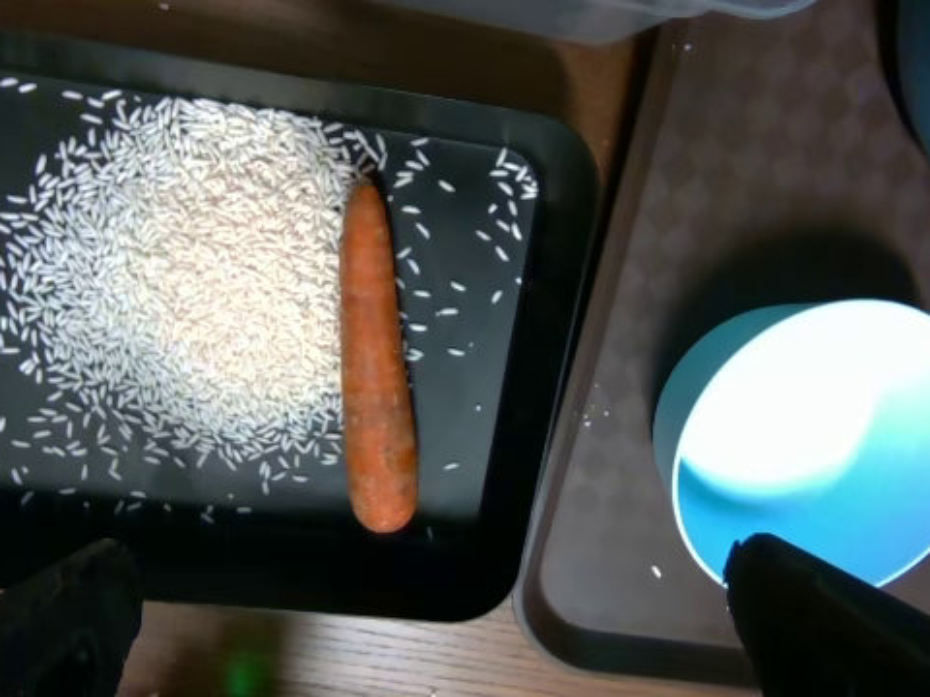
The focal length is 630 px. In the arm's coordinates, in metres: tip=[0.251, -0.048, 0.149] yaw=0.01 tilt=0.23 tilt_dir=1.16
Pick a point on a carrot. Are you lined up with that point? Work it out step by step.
Carrot: pixel (378, 419)
Spot straight below the gripper: (391, 351)
Offset right in the picture ≈ -0.005 m
Offset up in the picture ≈ -0.025 m
Picture right, in the arm's axes = (cos(yaw), sin(yaw)) = (cos(0.01), sin(0.01)) = (1.000, 0.010)
Picture up, in the arm's axes = (-sin(yaw), cos(yaw)) = (-0.010, 1.000)
Move = offset right · picture right + offset up · picture up = -0.005 · (1.000, 0.010) + (-0.025) · (-0.010, 1.000) = (-0.005, -0.025) m
Goal = tip + move = (0.251, -0.048) + (-0.005, -0.025) = (0.246, -0.073) m
Distance to move = √((-0.005)² + (-0.025)²) = 0.025 m
Lined up (within 0.02 m)? 0.025 ≥ 0.02, so no
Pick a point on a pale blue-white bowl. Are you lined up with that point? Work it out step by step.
Pale blue-white bowl: pixel (822, 426)
Spot straight below the gripper: (391, 351)
Offset right in the picture ≈ 0.184 m
Offset up in the picture ≈ -0.041 m
Picture right, in the arm's axes = (cos(yaw), sin(yaw)) = (cos(0.01), sin(0.01)) = (1.000, 0.010)
Picture up, in the arm's axes = (-sin(yaw), cos(yaw)) = (-0.010, 1.000)
Move = offset right · picture right + offset up · picture up = 0.184 · (1.000, 0.010) + (-0.041) · (-0.010, 1.000) = (0.184, -0.039) m
Goal = tip + move = (0.251, -0.048) + (0.184, -0.039) = (0.435, -0.087) m
Distance to move = √(0.184² + (-0.039)²) = 0.188 m
Lined up (within 0.02 m)? 0.188 ≥ 0.02, so no
